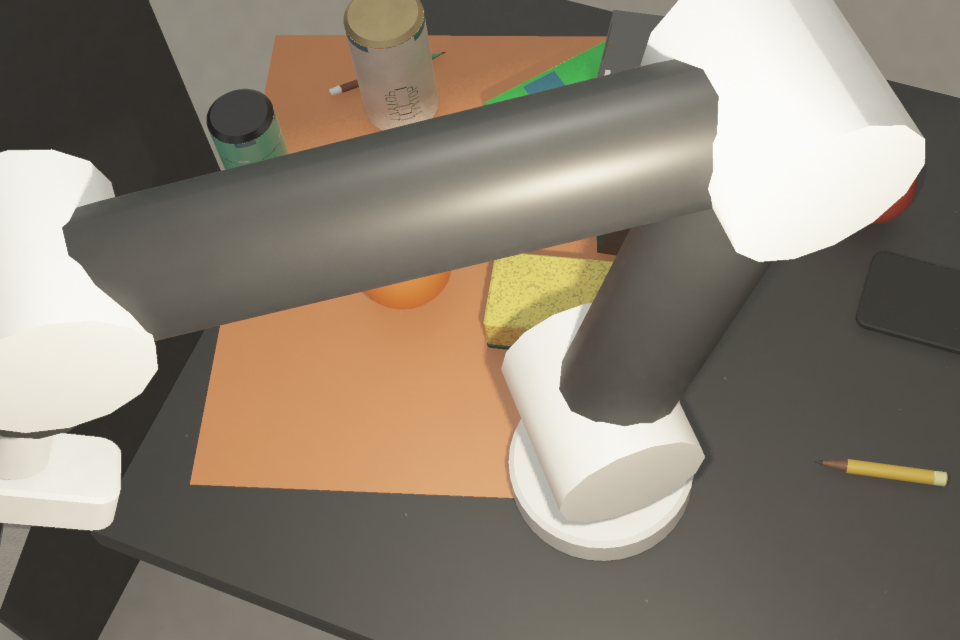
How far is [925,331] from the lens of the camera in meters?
1.057

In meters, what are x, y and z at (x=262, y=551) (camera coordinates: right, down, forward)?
(-0.163, 0.173, 1.022)

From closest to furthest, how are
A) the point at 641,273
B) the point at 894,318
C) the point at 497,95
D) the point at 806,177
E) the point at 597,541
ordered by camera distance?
the point at 806,177 → the point at 641,273 → the point at 597,541 → the point at 894,318 → the point at 497,95

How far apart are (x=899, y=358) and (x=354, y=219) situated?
0.549 m

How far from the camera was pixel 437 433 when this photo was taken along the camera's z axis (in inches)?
41.58

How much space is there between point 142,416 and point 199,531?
84.7 centimetres

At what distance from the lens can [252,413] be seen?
3.535ft

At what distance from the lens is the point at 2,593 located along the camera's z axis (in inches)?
33.35

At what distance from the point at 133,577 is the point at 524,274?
1.110 m

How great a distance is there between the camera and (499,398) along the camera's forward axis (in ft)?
3.499

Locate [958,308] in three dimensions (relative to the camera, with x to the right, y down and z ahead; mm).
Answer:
(373, -9, 1064)

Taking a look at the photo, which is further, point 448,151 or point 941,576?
point 941,576

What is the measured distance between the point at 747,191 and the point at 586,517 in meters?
0.348

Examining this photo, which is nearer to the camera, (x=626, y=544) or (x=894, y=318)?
(x=626, y=544)

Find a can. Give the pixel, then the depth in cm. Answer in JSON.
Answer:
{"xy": [392, 61], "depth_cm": 111.0}

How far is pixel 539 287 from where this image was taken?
1.065 meters

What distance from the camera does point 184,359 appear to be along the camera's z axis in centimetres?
191.3

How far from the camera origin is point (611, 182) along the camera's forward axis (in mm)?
668
